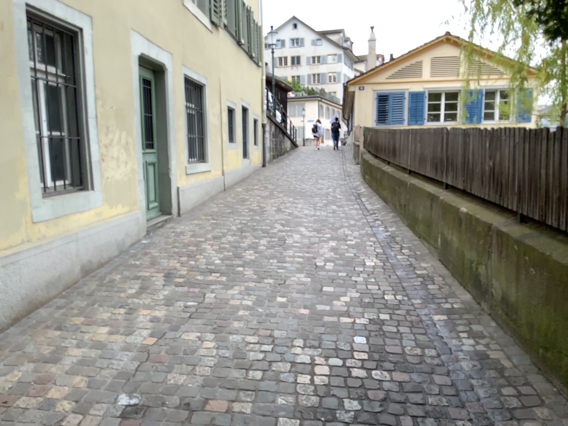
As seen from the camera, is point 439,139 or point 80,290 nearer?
point 80,290

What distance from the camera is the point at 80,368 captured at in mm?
2652

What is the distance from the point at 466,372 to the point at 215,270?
8.03ft

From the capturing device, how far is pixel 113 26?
15.4 ft

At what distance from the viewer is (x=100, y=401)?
236cm

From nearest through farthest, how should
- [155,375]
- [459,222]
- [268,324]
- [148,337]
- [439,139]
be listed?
[155,375]
[148,337]
[268,324]
[459,222]
[439,139]

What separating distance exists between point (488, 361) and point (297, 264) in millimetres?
2213

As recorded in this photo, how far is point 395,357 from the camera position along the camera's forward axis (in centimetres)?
291

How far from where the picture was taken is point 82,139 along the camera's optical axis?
172 inches

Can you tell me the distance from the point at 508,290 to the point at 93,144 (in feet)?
11.9

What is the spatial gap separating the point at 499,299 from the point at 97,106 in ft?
12.3

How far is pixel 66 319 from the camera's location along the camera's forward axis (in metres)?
3.28

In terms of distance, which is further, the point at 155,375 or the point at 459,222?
the point at 459,222

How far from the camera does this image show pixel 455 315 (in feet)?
11.5

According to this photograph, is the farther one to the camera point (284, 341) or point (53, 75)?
point (53, 75)

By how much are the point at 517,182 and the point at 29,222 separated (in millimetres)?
3381

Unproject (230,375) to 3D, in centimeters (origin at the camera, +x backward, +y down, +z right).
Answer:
(-265, 92, -28)

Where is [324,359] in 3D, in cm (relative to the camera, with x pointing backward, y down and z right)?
(-285, 89, 27)

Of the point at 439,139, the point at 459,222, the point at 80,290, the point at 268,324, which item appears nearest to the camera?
the point at 268,324

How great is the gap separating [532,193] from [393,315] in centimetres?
131

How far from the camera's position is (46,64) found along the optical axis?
13.0 feet

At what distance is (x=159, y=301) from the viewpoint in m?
3.66

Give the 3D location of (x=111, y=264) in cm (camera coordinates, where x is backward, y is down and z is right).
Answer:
(-455, 50, -164)
